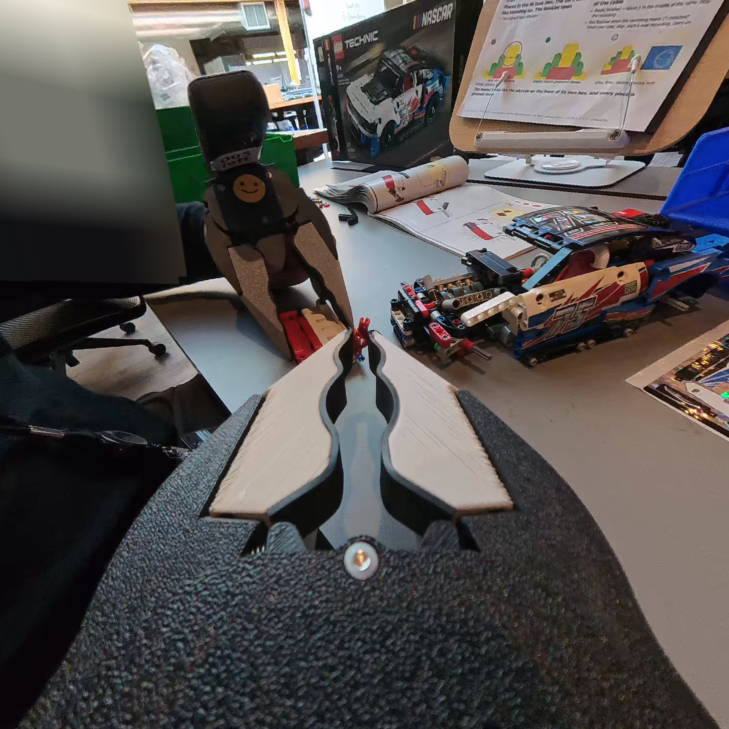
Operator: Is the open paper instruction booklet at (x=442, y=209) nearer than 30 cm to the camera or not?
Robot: No.
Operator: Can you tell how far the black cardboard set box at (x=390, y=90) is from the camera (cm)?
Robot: 67.5
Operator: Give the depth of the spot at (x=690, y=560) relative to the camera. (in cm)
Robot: 12.9
